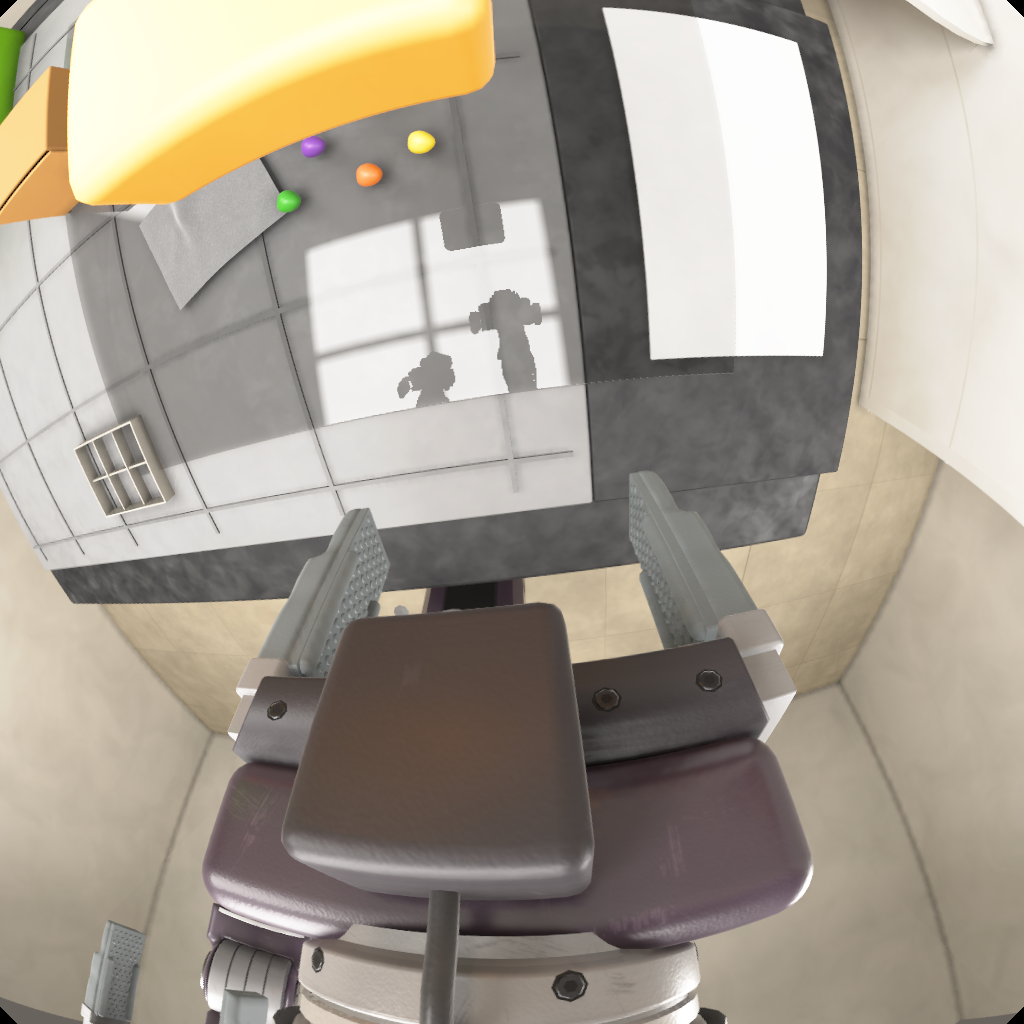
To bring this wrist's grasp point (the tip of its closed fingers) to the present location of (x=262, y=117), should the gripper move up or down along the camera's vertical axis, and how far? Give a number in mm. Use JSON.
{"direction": "up", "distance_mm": 84}

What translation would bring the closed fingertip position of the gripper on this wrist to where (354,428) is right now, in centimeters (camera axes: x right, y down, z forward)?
(-17.3, -9.7, 29.5)

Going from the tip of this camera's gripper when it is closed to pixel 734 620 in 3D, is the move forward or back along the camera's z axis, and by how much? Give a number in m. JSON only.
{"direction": "back", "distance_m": 0.076}

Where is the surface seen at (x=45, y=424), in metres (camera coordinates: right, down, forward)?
(-0.801, -0.150, 0.409)

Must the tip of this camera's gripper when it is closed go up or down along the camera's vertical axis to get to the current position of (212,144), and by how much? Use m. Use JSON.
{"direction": "up", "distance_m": 0.083}

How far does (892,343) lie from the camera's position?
91.5 cm

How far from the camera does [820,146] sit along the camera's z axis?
0.858 feet

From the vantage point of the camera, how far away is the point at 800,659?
1.961m

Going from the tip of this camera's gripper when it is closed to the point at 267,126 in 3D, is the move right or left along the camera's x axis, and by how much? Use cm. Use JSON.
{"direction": "left", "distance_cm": 4.9}

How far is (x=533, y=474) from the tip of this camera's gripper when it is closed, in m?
0.335

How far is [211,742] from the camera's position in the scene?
7.840 ft

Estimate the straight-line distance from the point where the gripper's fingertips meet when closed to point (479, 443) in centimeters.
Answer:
32.0

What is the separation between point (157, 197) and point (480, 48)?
0.087 metres

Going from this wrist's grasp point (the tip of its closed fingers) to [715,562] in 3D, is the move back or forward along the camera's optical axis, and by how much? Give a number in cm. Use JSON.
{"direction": "back", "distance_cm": 5.8}

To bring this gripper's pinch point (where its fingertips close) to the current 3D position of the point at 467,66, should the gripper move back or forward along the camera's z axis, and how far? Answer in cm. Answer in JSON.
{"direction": "back", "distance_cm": 10.5}

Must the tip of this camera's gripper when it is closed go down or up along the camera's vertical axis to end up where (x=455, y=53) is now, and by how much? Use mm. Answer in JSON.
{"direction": "up", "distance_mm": 89}

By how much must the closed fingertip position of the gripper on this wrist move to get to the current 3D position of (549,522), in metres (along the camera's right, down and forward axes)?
(0.051, 0.009, 0.378)

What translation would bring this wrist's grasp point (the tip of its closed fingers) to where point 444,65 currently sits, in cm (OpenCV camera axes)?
(-0.9, -9.1, -10.8)

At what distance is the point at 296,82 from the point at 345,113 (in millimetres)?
24

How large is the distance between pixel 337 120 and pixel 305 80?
26mm
